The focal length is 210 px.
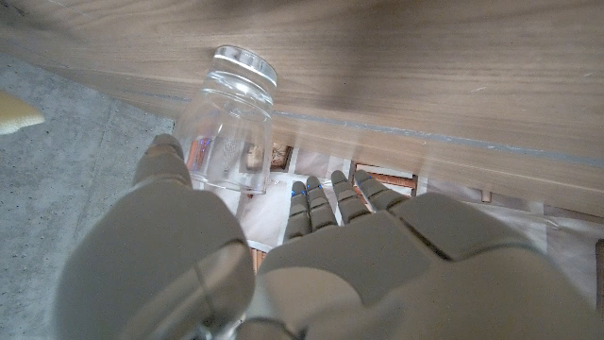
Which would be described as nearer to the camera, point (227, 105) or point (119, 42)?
point (227, 105)

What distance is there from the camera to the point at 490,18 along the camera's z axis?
9.3cm

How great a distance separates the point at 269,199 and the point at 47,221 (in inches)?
26.78

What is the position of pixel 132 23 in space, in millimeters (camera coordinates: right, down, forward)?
(-148, -126, 189)

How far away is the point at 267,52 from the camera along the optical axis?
0.171 meters

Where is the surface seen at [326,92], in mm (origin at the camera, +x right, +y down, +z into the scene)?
(29, -76, 209)

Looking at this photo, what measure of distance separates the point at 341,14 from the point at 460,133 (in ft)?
0.562

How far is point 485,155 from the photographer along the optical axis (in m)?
0.244

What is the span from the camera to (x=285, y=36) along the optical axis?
0.145m

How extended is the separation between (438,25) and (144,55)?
0.303m

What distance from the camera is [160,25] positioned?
0.586ft

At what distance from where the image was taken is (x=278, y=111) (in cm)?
31.6

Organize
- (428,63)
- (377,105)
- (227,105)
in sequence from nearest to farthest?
(428,63) < (227,105) < (377,105)

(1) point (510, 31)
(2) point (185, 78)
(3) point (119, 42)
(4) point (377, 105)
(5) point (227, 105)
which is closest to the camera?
(1) point (510, 31)

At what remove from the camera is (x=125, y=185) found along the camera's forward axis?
79.8 cm

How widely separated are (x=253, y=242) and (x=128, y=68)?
18.52 inches

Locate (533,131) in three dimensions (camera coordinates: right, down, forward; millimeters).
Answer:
(188, -32, 167)

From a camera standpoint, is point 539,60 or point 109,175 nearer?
point 539,60

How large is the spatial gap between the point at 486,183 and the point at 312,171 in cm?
35.4

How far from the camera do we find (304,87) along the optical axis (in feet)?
0.696

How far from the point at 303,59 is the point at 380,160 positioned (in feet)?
1.029

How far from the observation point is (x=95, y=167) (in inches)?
27.88

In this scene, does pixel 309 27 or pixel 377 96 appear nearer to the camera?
pixel 309 27
